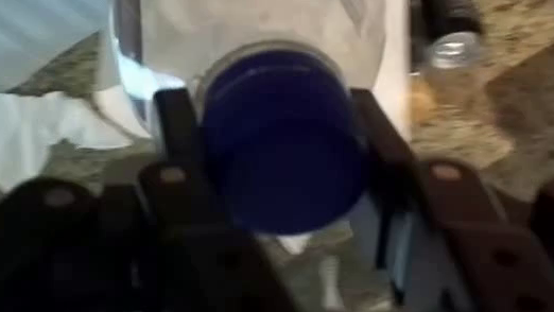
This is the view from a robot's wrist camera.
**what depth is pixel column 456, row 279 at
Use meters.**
0.107 m

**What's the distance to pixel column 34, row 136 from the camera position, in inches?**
34.7 in

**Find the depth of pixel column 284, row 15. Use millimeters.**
179 mm

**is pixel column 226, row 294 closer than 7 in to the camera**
yes

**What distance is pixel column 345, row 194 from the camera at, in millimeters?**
150 mm

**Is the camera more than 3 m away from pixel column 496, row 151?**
no

